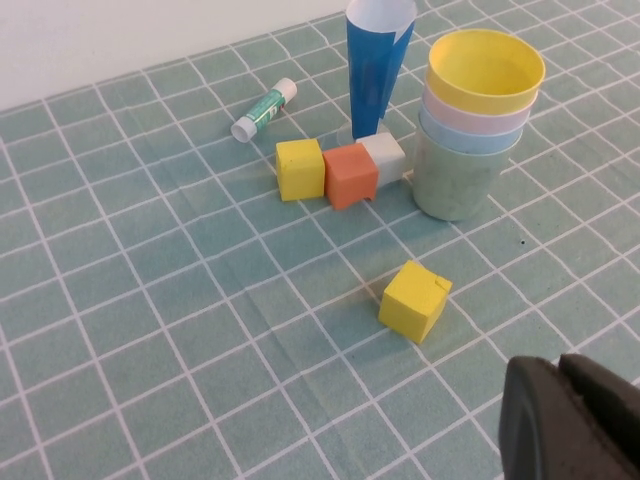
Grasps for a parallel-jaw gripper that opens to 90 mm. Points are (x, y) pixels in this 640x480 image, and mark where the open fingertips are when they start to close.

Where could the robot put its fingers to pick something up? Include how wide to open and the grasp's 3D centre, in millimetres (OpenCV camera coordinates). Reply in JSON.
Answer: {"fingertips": [[377, 290], [448, 331]], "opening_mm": 58, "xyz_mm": [64, 46, 431]}

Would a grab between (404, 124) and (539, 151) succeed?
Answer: No

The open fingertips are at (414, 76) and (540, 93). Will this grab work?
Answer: Yes

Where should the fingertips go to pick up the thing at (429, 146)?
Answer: [[414, 80], [542, 110]]

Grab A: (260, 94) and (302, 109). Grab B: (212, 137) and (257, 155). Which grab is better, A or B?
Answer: A

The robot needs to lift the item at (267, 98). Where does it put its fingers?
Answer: [[245, 107], [287, 125]]

